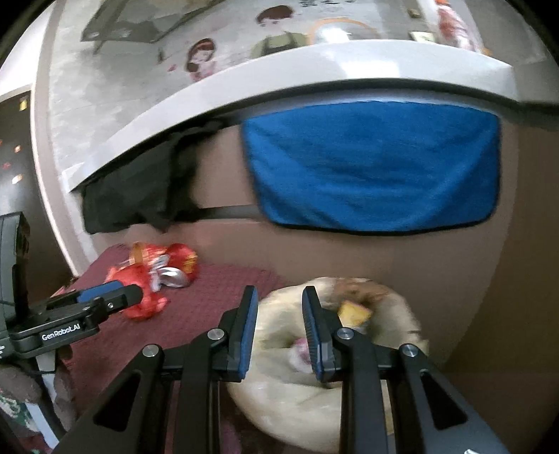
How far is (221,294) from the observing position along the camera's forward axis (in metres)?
0.344

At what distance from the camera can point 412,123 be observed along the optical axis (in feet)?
0.651

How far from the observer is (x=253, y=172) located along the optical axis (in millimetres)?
295

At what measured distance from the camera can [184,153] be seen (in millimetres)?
301

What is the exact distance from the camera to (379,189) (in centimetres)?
24.8

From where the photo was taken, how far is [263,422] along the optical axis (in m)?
0.143

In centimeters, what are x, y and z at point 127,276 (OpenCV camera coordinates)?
(-25.0, 7.9, 28.9)

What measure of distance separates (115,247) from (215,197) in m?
0.481

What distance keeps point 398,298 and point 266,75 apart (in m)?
0.336

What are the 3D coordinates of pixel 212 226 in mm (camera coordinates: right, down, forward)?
(-126, -2, 394)

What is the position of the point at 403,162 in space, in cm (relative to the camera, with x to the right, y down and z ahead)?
(14.7, -7.8, 22.2)

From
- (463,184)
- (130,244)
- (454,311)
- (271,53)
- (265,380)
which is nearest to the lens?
(265,380)

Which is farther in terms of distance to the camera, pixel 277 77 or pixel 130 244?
pixel 130 244

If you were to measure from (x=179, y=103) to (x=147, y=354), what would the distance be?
1.122 feet

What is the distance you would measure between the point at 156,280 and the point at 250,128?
0.316 metres

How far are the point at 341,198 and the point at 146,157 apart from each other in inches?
14.17

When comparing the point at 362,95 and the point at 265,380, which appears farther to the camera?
the point at 362,95

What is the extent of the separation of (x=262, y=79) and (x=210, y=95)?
0.083 metres

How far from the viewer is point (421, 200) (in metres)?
0.231

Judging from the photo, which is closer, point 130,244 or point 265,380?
point 265,380

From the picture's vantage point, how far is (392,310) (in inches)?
9.46

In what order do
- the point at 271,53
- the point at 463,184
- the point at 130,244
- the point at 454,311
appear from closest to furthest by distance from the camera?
the point at 463,184 → the point at 454,311 → the point at 130,244 → the point at 271,53

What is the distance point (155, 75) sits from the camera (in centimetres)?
86.5
